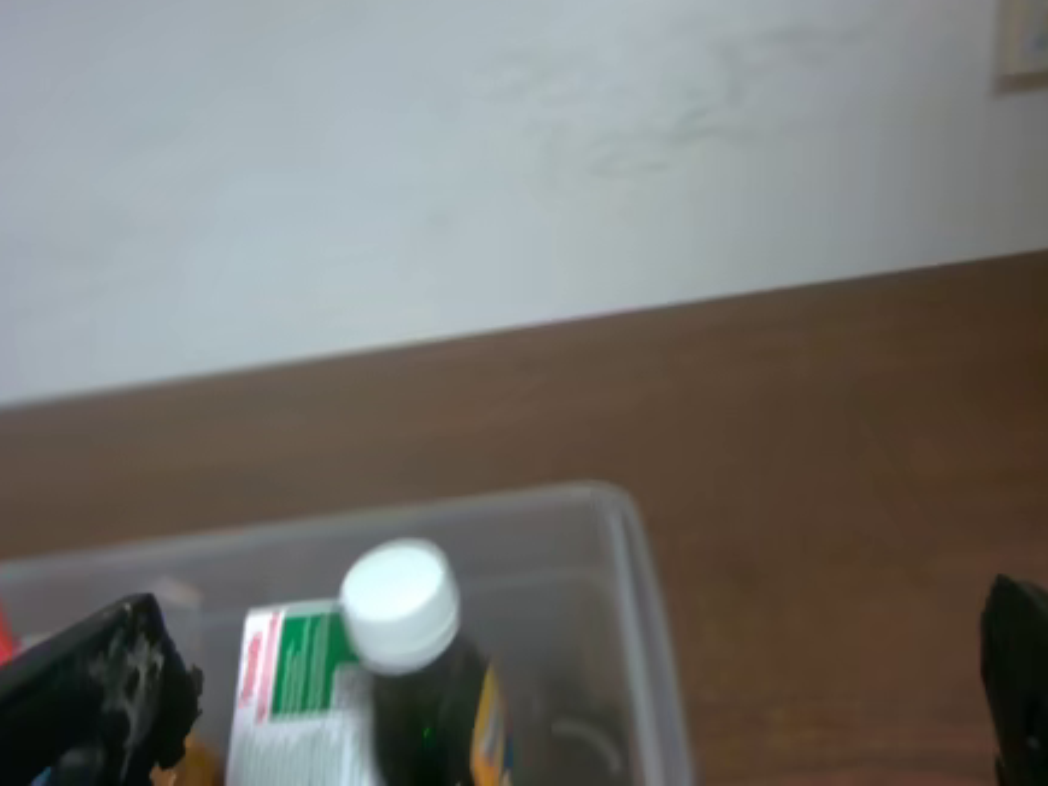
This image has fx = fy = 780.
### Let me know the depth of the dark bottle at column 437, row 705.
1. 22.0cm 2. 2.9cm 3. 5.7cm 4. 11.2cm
1

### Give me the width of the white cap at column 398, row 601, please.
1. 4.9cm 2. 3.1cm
2

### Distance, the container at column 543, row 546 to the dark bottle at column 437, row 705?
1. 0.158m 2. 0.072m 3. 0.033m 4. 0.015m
2

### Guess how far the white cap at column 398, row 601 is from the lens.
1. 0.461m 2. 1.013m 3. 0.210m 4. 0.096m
3

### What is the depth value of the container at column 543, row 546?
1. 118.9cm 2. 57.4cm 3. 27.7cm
3

